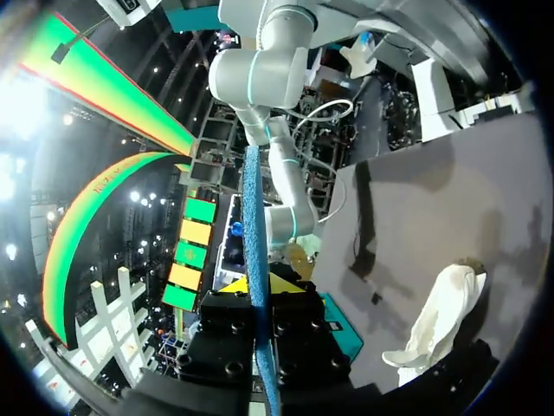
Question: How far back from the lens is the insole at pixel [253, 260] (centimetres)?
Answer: 8.1

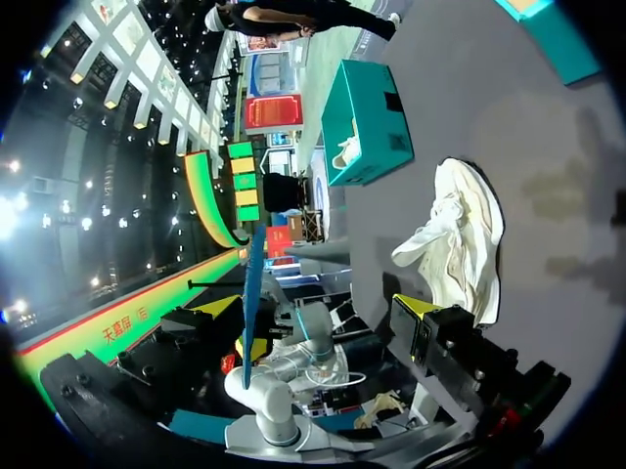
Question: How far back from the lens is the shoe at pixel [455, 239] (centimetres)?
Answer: 23.2

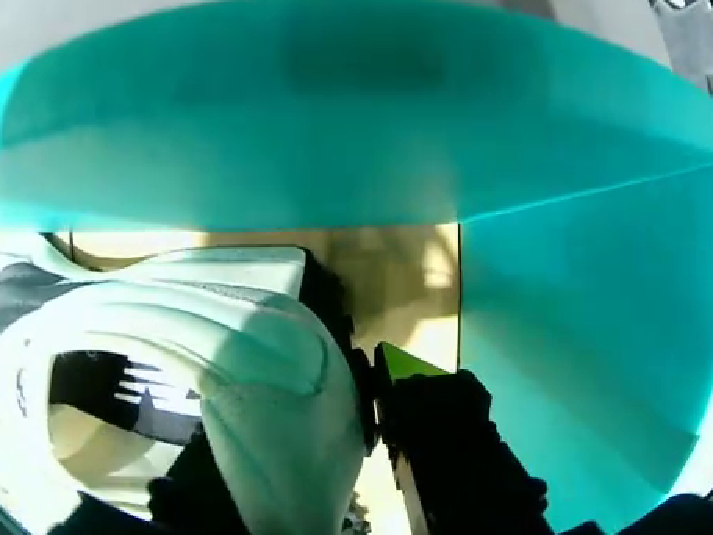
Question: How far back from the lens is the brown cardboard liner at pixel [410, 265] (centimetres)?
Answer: 15.6

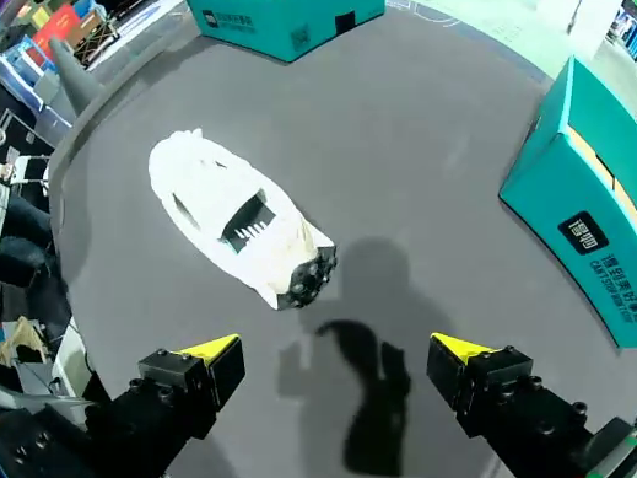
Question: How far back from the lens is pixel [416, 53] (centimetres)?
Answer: 36.5

